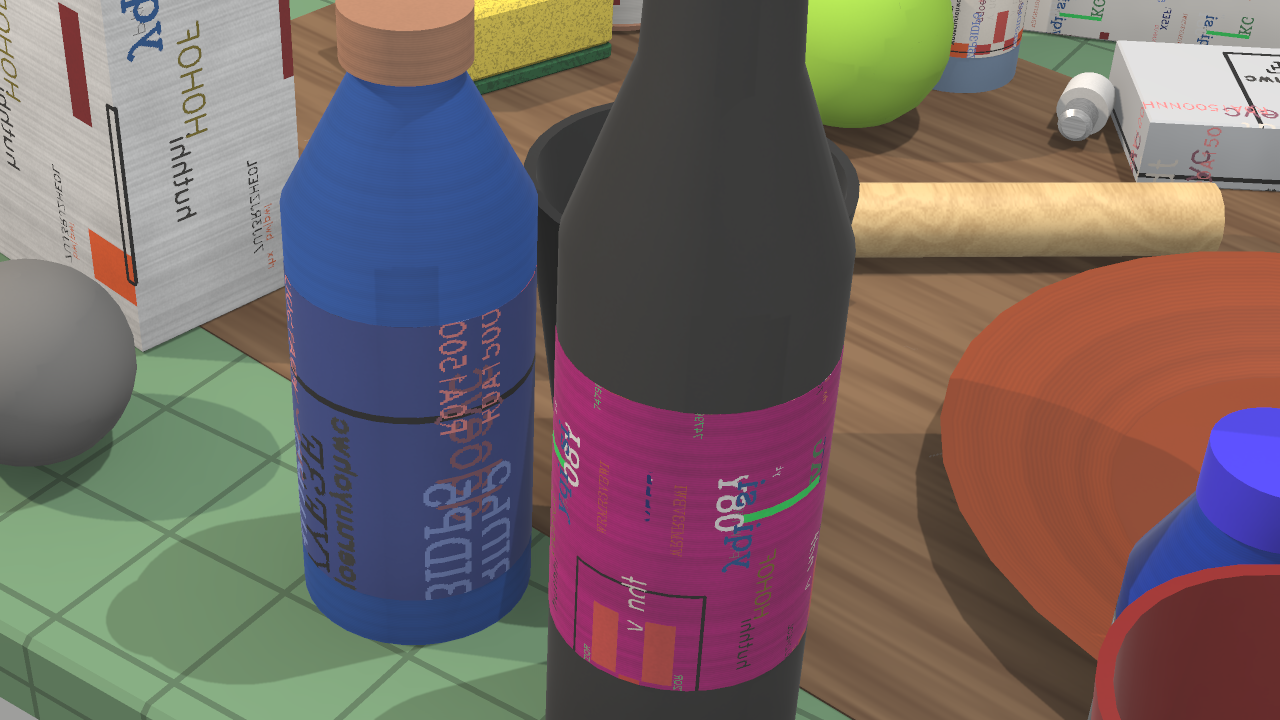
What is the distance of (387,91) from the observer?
0.420m

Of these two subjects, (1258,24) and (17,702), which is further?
(1258,24)

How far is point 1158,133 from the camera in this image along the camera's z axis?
0.689 m

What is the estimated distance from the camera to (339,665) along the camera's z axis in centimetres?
48.3

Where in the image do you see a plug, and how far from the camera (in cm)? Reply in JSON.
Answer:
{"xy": [1085, 106], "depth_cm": 71.5}

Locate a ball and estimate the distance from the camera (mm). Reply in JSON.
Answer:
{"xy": [59, 362], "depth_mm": 509}

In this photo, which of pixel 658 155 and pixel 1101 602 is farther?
pixel 1101 602

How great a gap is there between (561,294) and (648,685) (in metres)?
0.092

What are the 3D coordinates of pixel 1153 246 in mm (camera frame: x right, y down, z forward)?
(171, -38, 647)

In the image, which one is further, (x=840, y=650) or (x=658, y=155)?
(x=840, y=650)

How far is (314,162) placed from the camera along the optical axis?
43.3cm

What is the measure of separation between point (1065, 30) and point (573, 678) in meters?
0.458

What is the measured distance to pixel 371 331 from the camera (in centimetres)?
43.6

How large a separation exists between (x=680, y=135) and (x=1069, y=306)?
0.273m

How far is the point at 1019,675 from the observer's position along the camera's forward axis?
0.490 meters

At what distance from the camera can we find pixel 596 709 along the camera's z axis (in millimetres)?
436

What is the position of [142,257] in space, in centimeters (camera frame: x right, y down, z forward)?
(-14.6, -3.0, 57.0)

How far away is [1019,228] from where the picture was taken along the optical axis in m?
0.639

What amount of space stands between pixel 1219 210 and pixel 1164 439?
0.112 m
